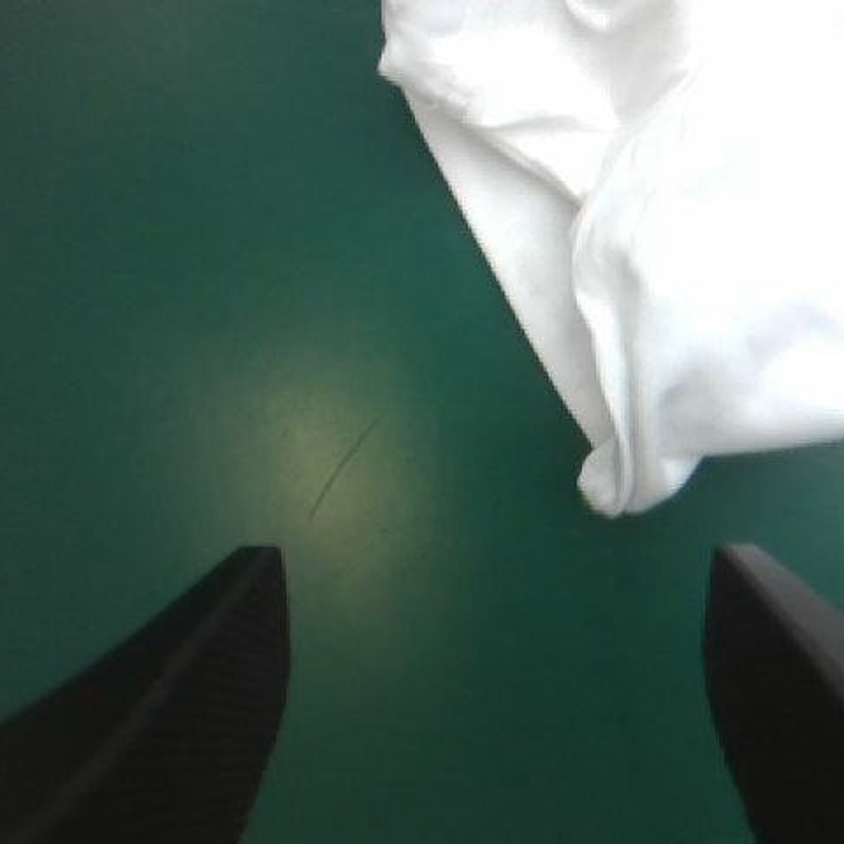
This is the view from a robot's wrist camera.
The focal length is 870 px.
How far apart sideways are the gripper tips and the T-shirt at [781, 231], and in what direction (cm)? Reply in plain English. The side offset from the fingertips to the T-shirt at [781, 231] works out to 6.1 centimetres right.
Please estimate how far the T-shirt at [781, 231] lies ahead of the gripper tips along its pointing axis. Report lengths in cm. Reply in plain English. Only counting the approach direction, the T-shirt at [781, 231] is forward of the fingertip plane by 8.6 centimetres.
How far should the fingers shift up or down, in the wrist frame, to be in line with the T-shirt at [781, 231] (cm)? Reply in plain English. In the end effector frame, the vertical misalignment between the approach axis and the T-shirt at [781, 231] is 3.5 centimetres up.
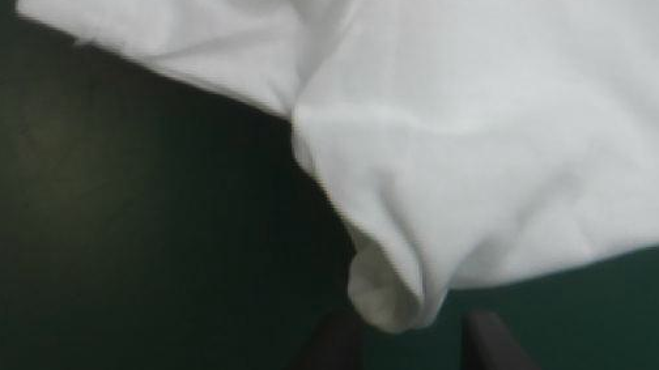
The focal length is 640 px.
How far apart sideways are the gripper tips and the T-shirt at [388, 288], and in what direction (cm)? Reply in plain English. The side offset from the fingertips to the T-shirt at [388, 288] works out to 0.7 centimetres left.
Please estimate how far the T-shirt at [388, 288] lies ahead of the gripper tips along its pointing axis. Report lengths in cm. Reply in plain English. Only counting the approach direction, the T-shirt at [388, 288] is forward of the fingertip plane by 4.9 centimetres.
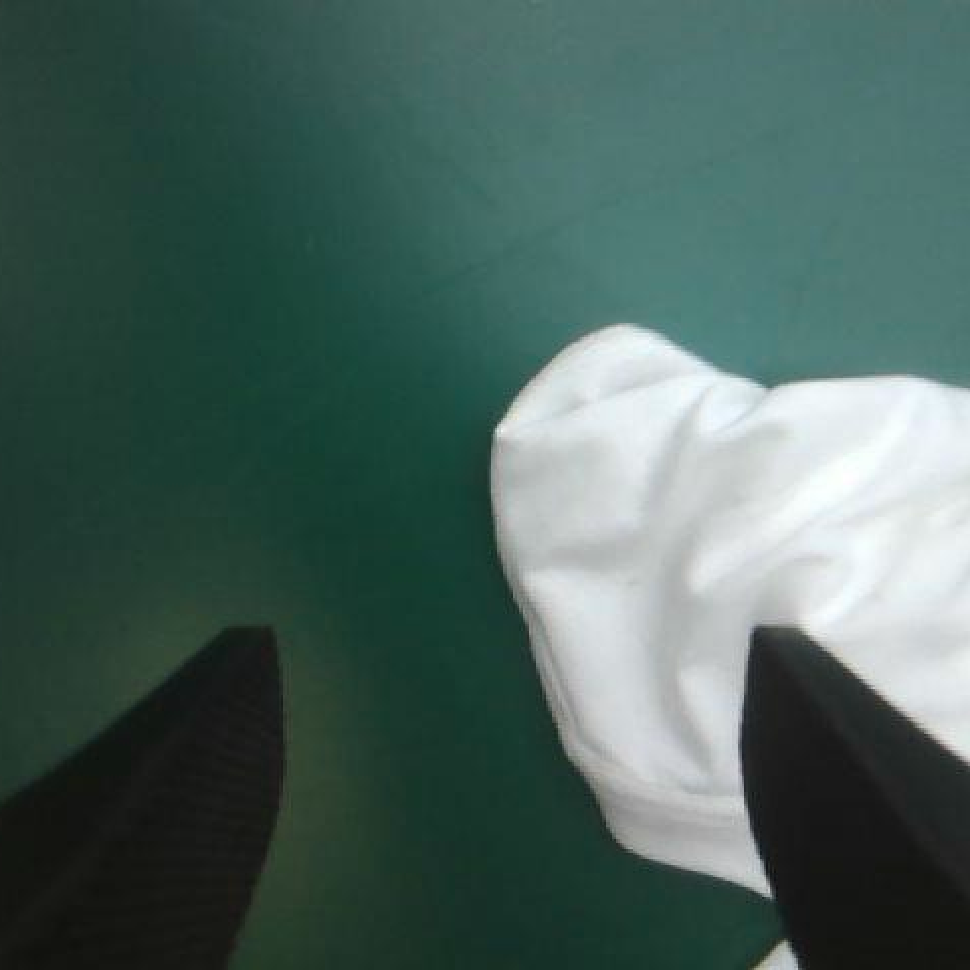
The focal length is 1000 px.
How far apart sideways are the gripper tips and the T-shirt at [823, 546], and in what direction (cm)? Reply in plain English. The side offset from the fingertips to the T-shirt at [823, 546] works out to 7.6 centimetres right.
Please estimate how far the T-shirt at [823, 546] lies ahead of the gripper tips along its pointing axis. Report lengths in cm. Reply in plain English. Only counting the approach direction, the T-shirt at [823, 546] is forward of the fingertip plane by 11.7 centimetres.
